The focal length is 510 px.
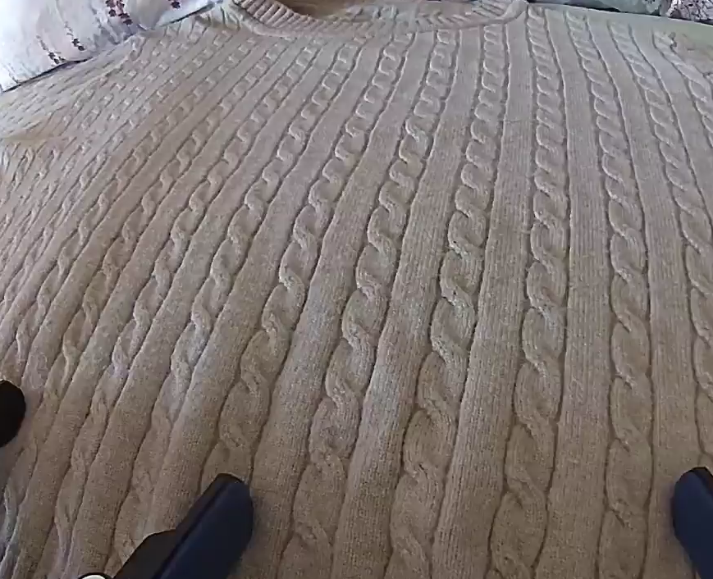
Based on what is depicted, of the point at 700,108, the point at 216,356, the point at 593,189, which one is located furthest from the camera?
the point at 700,108

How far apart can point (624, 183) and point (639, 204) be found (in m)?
0.014

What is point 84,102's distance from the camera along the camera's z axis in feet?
1.058

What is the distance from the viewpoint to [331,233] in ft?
0.585

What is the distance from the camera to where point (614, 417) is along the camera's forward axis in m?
0.115

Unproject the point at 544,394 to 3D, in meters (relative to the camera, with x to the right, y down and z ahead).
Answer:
(0.049, 0.027, 0.123)

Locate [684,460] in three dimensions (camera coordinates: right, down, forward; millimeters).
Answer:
(82, 43, 102)

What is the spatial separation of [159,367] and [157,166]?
0.404 ft

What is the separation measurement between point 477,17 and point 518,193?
0.196m

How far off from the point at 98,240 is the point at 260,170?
0.078 m

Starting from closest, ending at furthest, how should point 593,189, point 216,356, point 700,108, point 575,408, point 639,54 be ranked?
point 575,408
point 216,356
point 593,189
point 700,108
point 639,54

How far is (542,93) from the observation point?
0.226m

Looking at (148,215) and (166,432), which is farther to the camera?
(148,215)

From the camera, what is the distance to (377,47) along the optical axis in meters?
0.288

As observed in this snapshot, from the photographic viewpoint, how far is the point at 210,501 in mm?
102

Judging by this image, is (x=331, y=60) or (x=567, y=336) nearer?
(x=567, y=336)

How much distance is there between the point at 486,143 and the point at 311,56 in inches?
5.93

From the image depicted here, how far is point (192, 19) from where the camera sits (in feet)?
1.223

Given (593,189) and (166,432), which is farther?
(593,189)

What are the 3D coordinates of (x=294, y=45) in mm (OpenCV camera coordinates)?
(-48, -164, 313)

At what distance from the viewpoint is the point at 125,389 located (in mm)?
146

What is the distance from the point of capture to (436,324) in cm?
14.4

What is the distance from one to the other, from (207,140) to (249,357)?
0.143 meters
